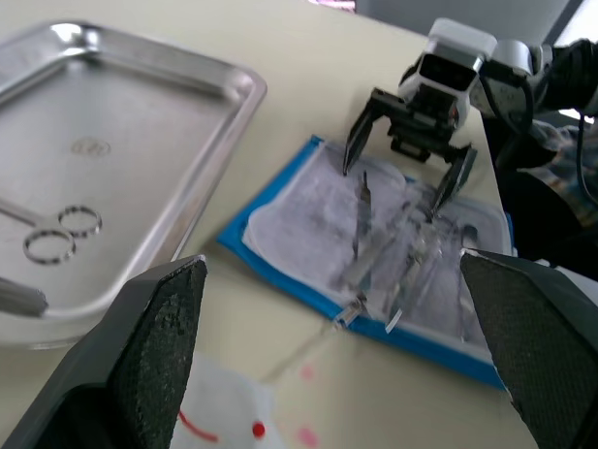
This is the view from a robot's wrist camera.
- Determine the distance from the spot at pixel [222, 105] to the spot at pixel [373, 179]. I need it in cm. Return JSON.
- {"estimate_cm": 16.0}
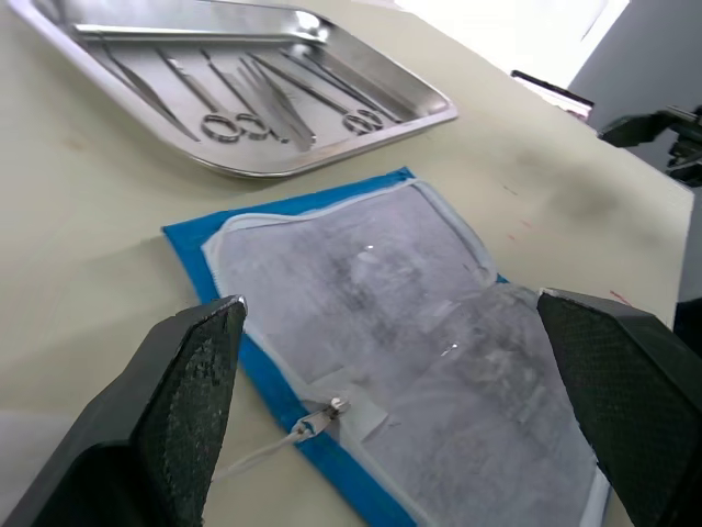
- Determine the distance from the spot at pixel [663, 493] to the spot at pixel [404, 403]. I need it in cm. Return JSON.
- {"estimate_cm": 10.1}
